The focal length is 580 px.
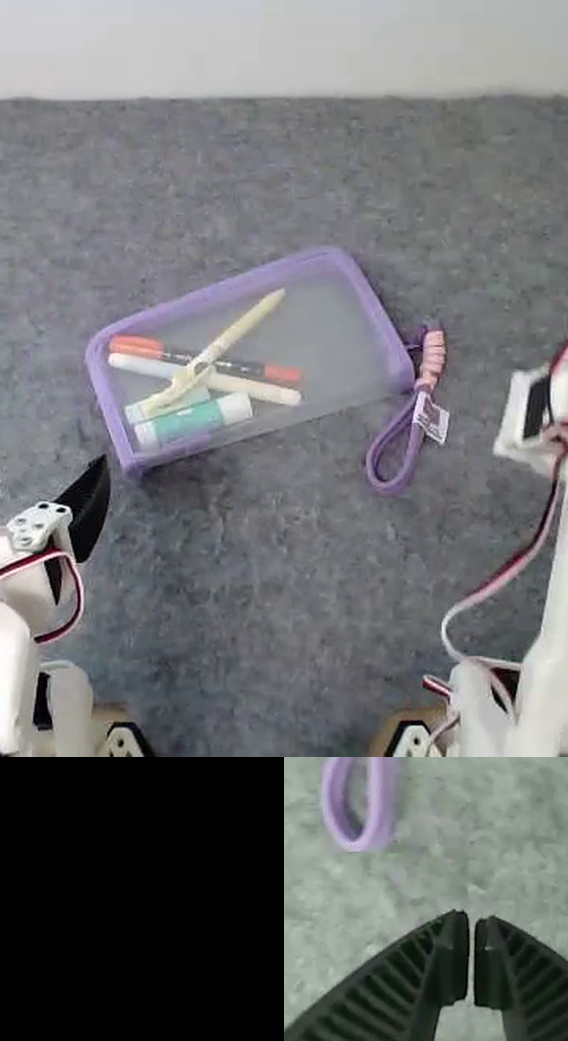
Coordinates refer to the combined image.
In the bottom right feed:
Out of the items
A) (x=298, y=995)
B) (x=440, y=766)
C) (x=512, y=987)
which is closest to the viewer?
(x=512, y=987)

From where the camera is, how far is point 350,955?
0.272 meters

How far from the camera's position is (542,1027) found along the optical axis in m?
0.096

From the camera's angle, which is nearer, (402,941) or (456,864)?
(402,941)

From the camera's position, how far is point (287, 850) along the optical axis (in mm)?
269

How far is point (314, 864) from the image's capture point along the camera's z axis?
0.879 feet

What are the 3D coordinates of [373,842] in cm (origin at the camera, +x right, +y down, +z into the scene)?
(-2.2, -2.4, 25.5)

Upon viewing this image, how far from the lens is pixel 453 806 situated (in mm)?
250

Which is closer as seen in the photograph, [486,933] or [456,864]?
[486,933]

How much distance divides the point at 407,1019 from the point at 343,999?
0.012 meters

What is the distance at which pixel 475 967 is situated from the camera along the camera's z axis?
124 millimetres

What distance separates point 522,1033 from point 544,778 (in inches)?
6.48

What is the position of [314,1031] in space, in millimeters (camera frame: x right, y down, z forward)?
(-17, 20, 98)

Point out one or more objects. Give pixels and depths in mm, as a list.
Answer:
- purple strap (358,778): 256 mm

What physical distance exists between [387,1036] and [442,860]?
162 millimetres

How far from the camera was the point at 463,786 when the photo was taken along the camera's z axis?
24.7 centimetres

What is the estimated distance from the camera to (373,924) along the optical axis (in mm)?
268
